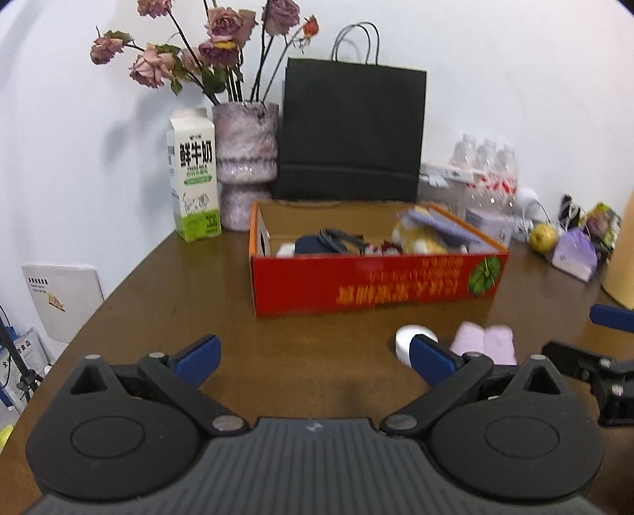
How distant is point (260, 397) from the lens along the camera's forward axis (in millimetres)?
213

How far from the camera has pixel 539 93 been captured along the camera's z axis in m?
0.511

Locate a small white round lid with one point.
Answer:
(403, 341)

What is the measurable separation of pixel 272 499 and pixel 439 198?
594mm

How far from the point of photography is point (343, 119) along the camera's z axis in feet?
1.534

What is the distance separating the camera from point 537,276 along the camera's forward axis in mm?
428

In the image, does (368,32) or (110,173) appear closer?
(368,32)

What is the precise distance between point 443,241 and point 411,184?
19.2cm

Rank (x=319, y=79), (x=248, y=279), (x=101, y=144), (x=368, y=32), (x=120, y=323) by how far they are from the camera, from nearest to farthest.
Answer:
1. (x=120, y=323)
2. (x=248, y=279)
3. (x=319, y=79)
4. (x=368, y=32)
5. (x=101, y=144)

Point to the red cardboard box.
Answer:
[377,283]

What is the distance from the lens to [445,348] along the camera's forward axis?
111mm

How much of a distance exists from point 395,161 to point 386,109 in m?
0.097

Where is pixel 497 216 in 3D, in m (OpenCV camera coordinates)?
(0.387, -0.102, 0.540)

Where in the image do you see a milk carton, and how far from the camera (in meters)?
[194,174], 0.452 meters

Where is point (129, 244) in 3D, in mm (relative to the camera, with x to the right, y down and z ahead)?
(-487, -53, 666)

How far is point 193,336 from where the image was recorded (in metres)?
0.271

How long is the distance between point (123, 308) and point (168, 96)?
488 millimetres

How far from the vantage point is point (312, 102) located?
0.455 m

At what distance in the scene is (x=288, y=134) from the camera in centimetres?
47.5

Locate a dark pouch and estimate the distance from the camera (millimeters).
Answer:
(313, 245), 393 millimeters

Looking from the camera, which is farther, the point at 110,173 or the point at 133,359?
the point at 110,173
